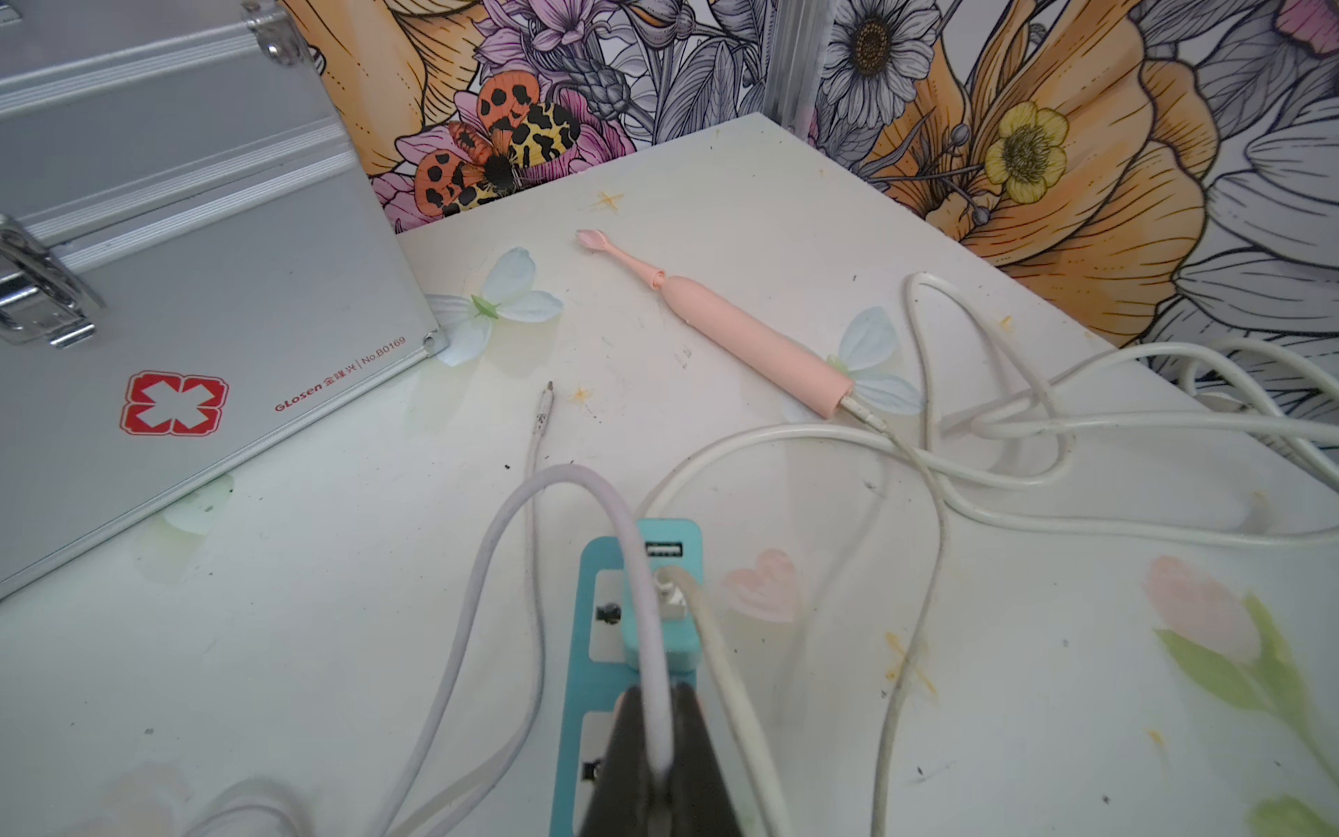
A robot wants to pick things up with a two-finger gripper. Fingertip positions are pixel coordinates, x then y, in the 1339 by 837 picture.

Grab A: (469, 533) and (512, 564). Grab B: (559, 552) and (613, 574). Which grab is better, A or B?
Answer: A

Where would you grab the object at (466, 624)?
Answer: [[460, 548], [509, 574]]

